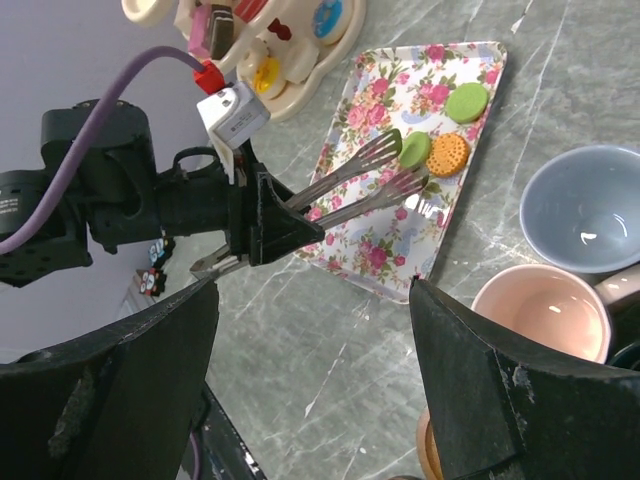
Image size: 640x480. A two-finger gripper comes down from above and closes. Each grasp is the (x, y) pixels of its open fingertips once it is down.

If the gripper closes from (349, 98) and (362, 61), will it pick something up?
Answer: No

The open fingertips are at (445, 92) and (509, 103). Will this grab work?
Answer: Yes

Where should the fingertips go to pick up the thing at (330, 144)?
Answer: [[441, 66], [448, 40]]

